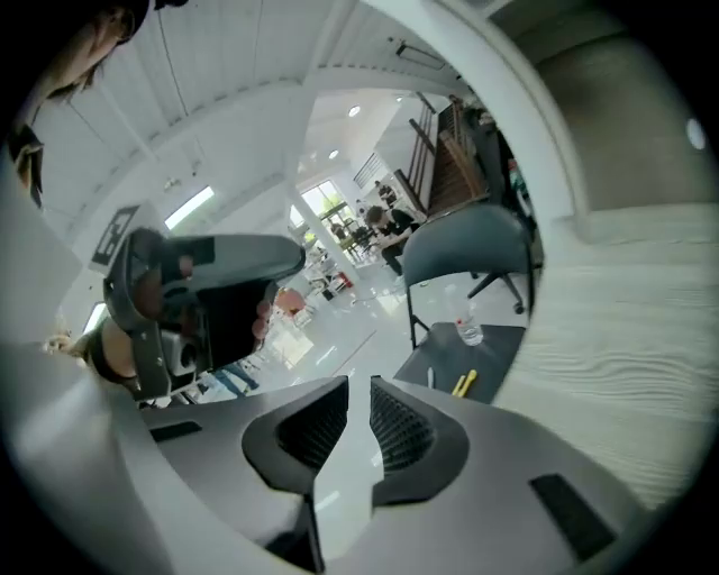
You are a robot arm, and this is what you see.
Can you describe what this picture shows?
A fisheye view past a gripper's two dark jaws shows a bright white room with a chair holding a few small items, a hand with a dark device on the left, and people in the background.

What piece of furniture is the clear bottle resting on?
A dark folding chair

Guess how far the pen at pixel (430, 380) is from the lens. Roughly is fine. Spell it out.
forty-eight centimetres

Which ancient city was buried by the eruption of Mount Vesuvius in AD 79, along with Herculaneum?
Pompeii

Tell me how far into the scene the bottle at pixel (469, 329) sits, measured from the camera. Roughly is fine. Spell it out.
forty-five centimetres

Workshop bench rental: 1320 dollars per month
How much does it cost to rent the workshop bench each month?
Renting the workshop bench costs 1320 dollars per month.

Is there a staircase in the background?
Yes, there is.

